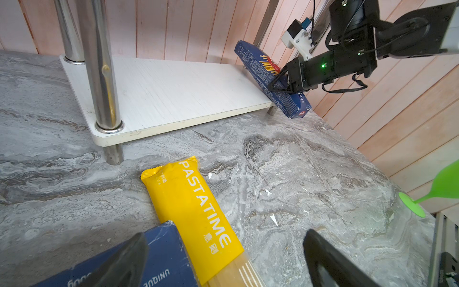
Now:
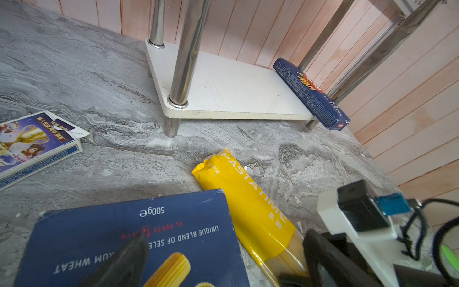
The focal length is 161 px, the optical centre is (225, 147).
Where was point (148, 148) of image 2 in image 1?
[87, 187]
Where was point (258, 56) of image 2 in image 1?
[208, 51]
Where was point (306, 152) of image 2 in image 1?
[271, 140]
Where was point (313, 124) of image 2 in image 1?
[273, 110]
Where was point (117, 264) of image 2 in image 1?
on the gripper
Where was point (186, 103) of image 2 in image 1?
[120, 125]
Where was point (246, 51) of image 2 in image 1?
[194, 49]
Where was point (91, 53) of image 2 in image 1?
out of view
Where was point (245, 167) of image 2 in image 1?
[209, 174]
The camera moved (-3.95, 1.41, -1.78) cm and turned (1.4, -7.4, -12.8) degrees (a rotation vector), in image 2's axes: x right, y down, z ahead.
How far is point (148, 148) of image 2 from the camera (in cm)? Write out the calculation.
Same point in image 1: (87, 187)
Lens distortion: small
With the camera's turn undone = (87, 187) rotated by (-1.4, 7.4, 12.8) degrees = (114, 161)
Parallax in x = 114 - 148 = -34 px
Pixels from centre = 114 - 225 = -111 px
Depth = (focal length * move right - pixels from centre * move ahead) / parallax = (161 * (-3.95) - (-111) * (-1.78)) / (-34) = (-635.95 - 197.58) / (-34) = -833.53 / (-34) = 24.5 cm
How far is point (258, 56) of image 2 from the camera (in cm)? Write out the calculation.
Same point in image 1: (208, 51)
Lens distortion: small, but non-square pixels can throw off triangulation
Estimated depth ≈ 59.0 cm
